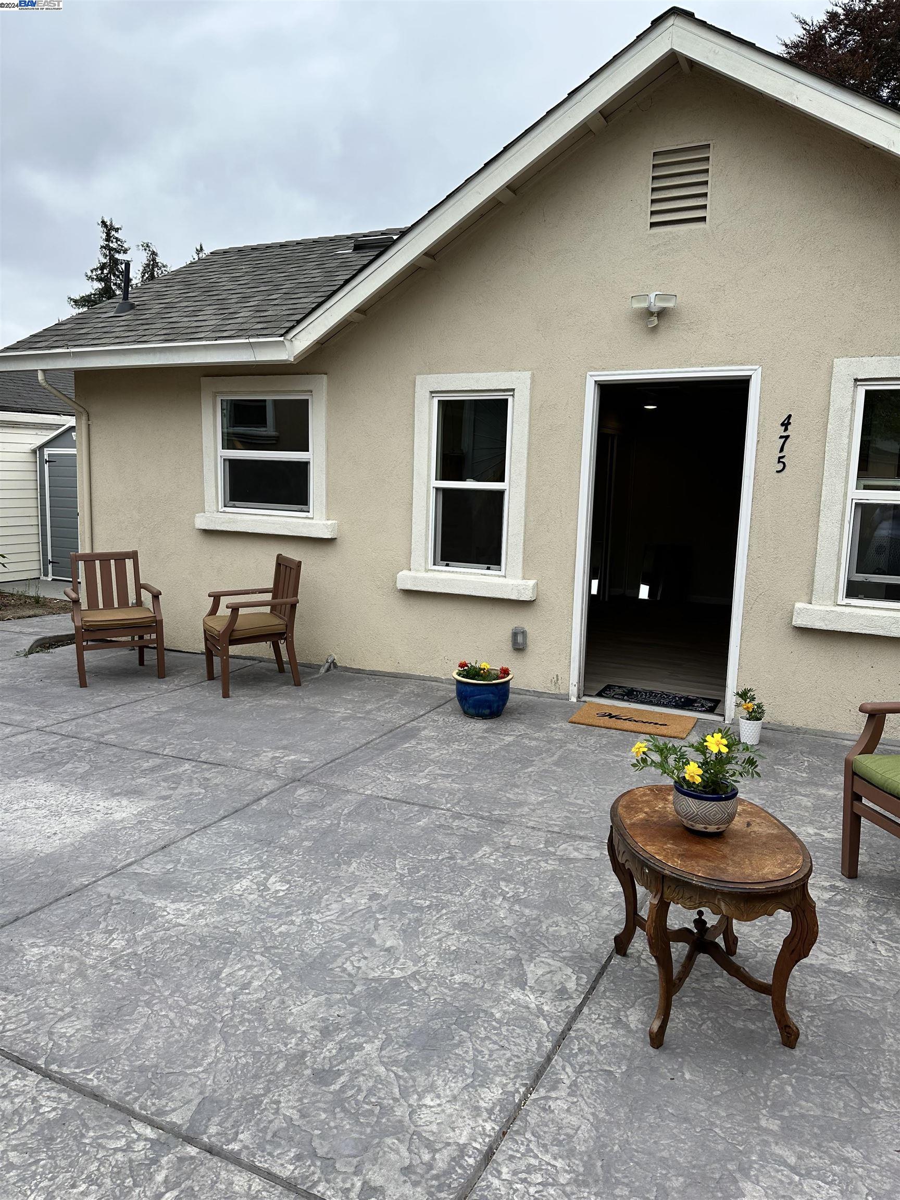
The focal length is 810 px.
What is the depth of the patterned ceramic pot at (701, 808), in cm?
258.6
